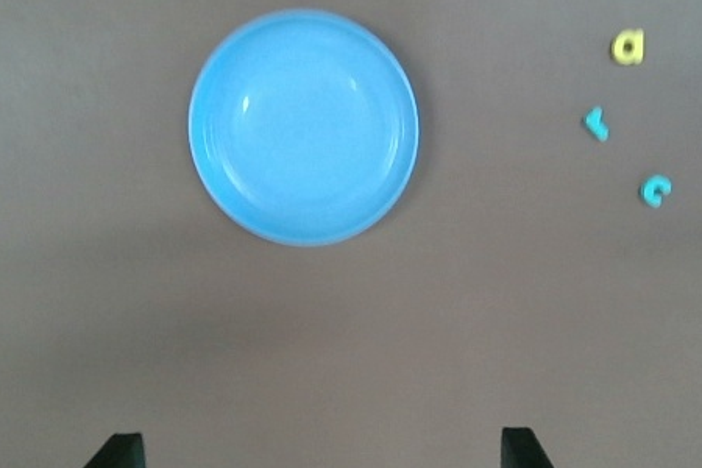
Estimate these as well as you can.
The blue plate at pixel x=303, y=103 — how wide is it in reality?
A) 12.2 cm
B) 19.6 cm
B)
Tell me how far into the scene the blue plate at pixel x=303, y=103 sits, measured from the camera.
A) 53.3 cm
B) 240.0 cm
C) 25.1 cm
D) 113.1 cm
A)
